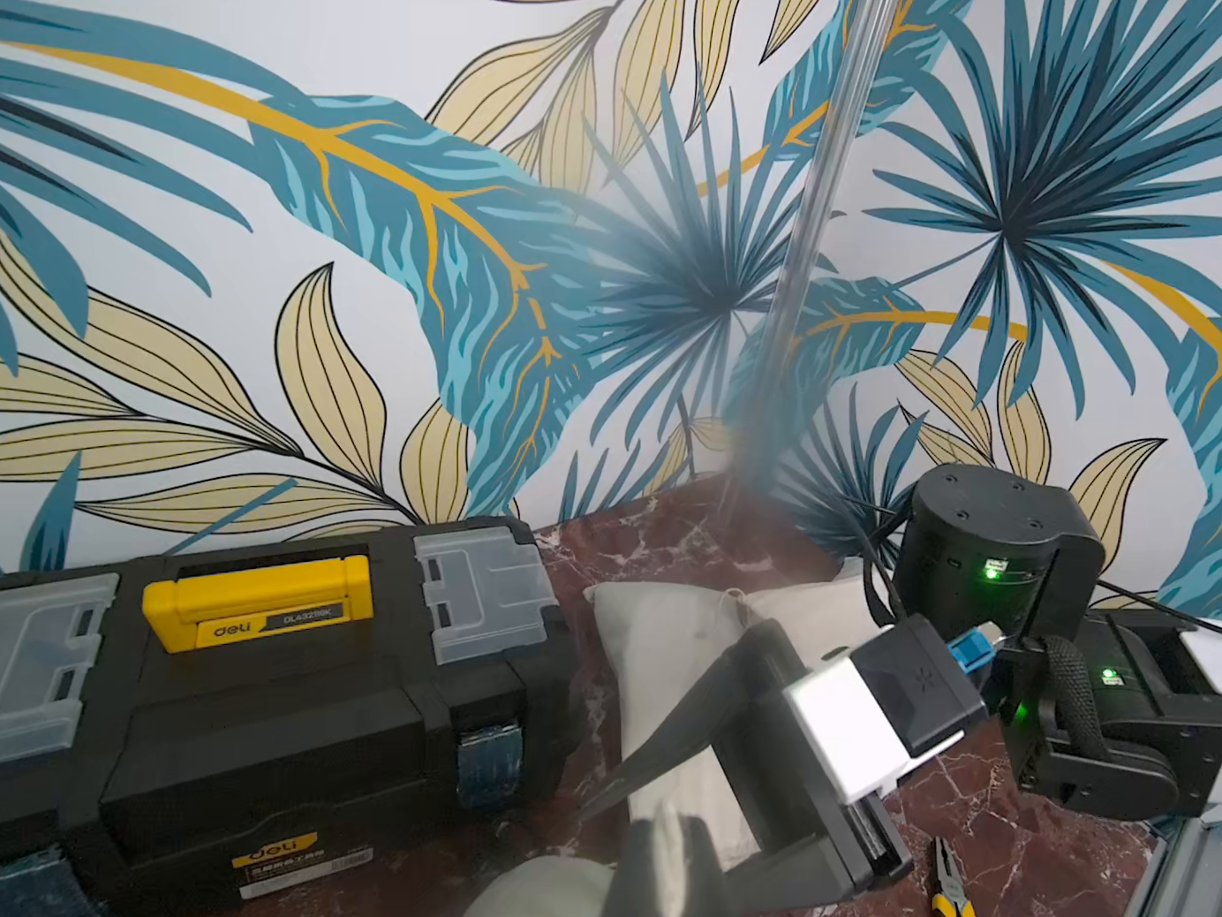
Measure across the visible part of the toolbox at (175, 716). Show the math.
Physical size: about 24.0 cm
Edge pixels: (123, 562), (239, 903)
Apparent size = sqrt((239 - 123)^2 + (903 - 562)^2) = 360 px
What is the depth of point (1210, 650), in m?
0.268
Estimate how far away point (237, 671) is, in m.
0.384
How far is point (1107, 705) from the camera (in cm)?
25.6
